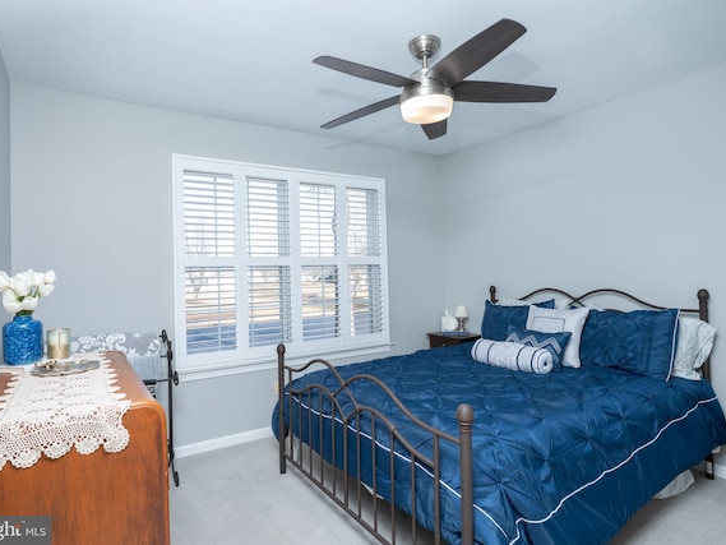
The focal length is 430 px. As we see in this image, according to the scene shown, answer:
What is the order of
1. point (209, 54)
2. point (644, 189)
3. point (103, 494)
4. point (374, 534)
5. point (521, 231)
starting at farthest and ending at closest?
point (521, 231)
point (644, 189)
point (209, 54)
point (374, 534)
point (103, 494)

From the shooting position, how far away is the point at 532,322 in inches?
128

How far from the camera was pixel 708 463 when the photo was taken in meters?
2.76

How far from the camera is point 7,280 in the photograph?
1810 mm

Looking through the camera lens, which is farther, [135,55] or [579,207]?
[579,207]

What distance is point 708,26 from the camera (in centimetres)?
233

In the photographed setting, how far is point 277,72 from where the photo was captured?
2.79 meters

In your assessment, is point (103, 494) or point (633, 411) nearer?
point (103, 494)

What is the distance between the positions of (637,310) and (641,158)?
1.12 meters

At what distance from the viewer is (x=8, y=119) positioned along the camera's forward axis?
278 cm

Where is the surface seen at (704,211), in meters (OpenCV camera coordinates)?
(2.27, -0.41, 2.84)

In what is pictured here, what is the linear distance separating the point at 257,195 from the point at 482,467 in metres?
2.86

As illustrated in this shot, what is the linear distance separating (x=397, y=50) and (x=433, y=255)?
100 inches

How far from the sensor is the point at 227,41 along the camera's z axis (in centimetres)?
242

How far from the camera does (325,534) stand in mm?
2282

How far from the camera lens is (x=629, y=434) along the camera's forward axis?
211cm

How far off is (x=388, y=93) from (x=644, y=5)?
1.54m

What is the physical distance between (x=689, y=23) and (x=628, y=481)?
2.39 meters

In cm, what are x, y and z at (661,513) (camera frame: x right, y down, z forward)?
(165, 133, 237)

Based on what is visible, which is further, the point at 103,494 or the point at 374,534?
the point at 374,534

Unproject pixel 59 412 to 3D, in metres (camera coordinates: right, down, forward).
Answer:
(-0.80, 0.37, 1.16)

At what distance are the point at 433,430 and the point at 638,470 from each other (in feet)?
3.83

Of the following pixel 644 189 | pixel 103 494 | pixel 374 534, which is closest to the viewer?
pixel 103 494
